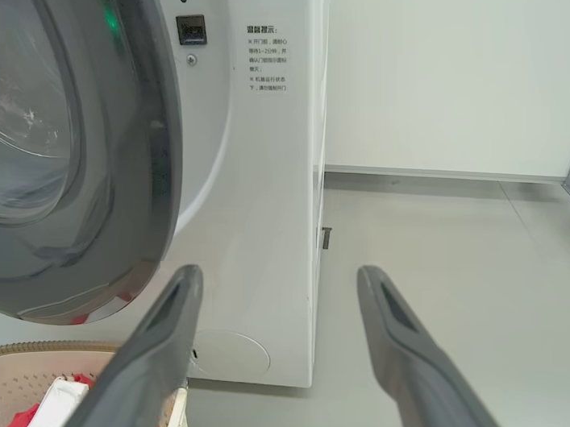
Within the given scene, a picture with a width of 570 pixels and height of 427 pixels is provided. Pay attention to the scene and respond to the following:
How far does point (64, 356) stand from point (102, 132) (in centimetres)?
32.6

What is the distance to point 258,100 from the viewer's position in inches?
11.95

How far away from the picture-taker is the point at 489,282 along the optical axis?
73.1 centimetres

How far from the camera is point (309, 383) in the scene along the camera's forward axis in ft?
1.65

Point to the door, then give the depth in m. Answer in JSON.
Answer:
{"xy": [118, 194], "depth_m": 0.256}

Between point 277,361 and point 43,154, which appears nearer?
point 43,154

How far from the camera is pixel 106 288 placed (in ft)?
1.00

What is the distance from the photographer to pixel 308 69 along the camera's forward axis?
290 mm

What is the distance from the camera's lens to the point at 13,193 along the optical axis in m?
0.39

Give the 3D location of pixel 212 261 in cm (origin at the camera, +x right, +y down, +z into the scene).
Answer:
(-7.3, 4.9, 39.7)

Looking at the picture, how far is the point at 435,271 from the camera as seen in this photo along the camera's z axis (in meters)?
0.76

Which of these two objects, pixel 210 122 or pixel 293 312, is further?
pixel 293 312

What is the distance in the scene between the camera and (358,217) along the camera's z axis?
91.1 centimetres

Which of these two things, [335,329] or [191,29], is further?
[335,329]

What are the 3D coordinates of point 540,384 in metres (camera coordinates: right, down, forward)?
(0.357, 0.239, 0.550)

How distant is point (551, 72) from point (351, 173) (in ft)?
1.55

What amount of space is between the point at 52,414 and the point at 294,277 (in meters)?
0.28

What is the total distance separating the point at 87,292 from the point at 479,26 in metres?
0.80

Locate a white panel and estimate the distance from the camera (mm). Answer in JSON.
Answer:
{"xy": [472, 73], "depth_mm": 816}

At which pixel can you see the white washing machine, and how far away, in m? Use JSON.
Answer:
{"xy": [264, 194], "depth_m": 0.348}
